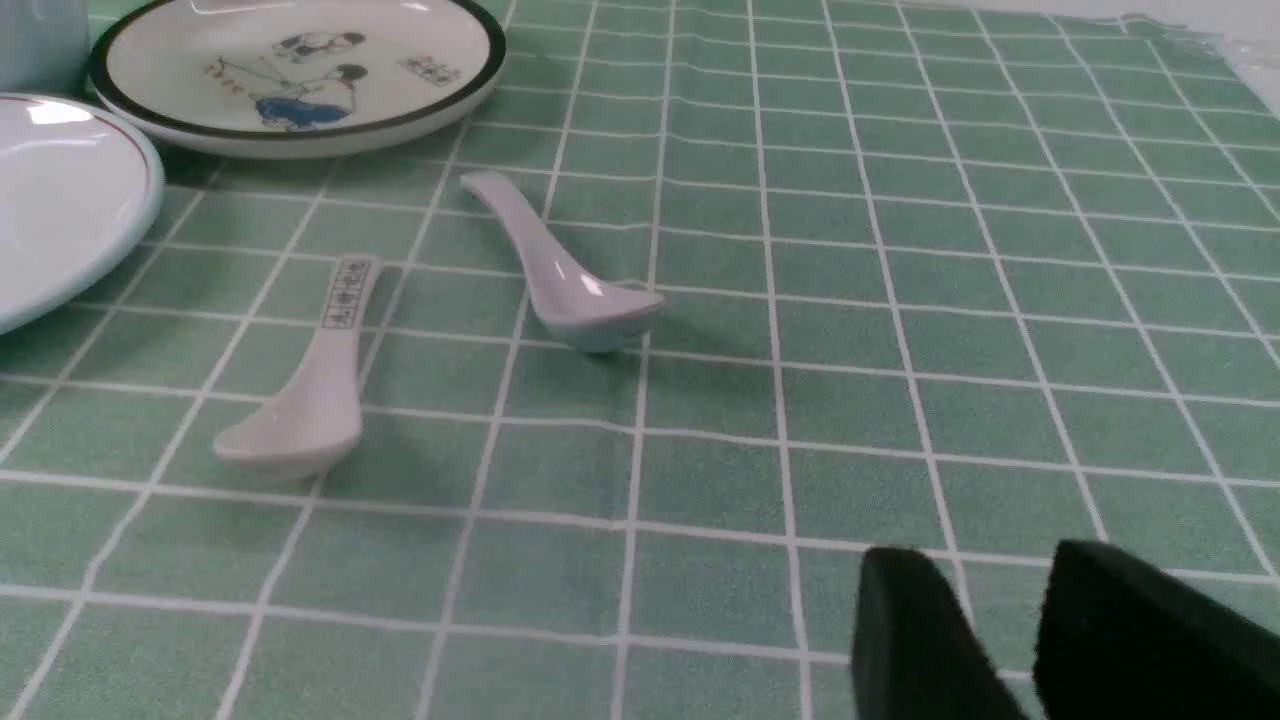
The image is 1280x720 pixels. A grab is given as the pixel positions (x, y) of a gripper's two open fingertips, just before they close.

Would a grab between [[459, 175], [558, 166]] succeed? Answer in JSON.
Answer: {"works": false, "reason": "misses"}

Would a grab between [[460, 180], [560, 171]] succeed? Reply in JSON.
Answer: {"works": false, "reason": "slips"}

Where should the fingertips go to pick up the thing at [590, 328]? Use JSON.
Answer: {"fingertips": [[490, 285], [583, 253]]}

